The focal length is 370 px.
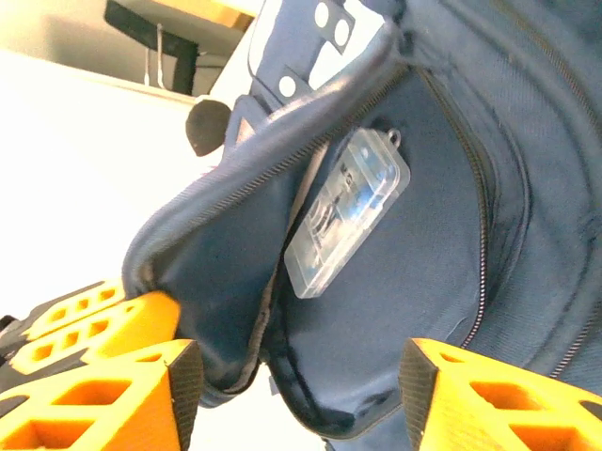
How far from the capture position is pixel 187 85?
2.81 meters

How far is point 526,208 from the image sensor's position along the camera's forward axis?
139 millimetres

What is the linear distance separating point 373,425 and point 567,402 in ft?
0.50

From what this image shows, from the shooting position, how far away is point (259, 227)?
0.788ft

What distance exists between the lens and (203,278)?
0.652 ft

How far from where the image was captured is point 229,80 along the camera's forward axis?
27.32 inches

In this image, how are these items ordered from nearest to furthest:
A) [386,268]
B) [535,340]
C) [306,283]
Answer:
[535,340], [386,268], [306,283]

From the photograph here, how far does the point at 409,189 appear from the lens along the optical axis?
193mm

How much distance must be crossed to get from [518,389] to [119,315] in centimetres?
15.1

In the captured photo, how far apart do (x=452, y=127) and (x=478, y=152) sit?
0.02m

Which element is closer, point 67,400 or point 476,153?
point 67,400

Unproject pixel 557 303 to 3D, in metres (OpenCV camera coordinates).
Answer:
(0.090, 0.028, 0.128)

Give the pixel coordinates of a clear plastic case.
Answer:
[347, 211]

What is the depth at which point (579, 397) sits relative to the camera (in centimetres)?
6.3

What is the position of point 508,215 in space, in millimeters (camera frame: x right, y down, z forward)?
(83, -3, 145)

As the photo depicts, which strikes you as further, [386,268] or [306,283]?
[306,283]

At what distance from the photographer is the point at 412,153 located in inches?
7.55

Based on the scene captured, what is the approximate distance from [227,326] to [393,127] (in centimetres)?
15.4
